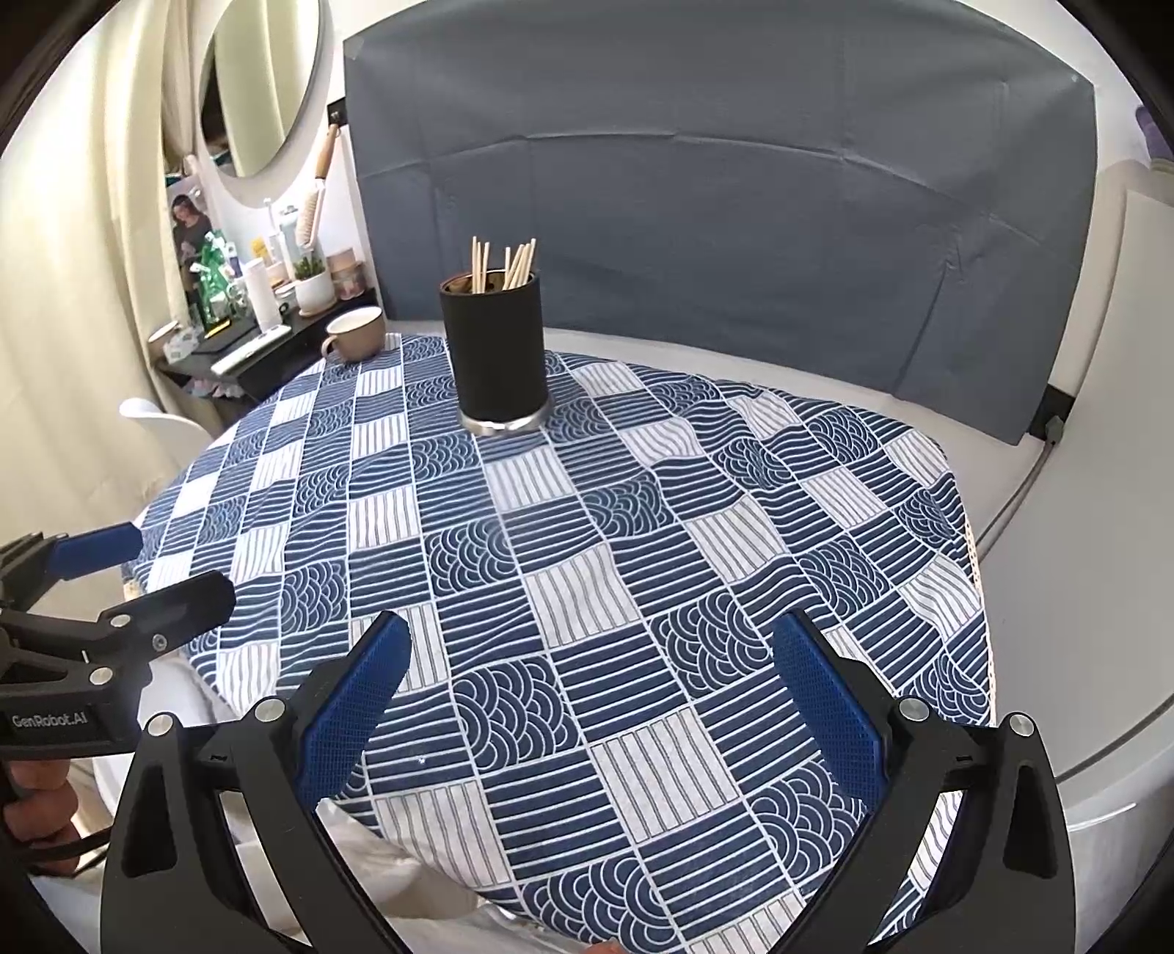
**Moving the beige mug away from the photo's centre by pulling: which side is the puller on, right or left?**
left

**Swinging the camera to the right, is the beige mug lost from view later or earlier than the middle of the current shot?**
earlier

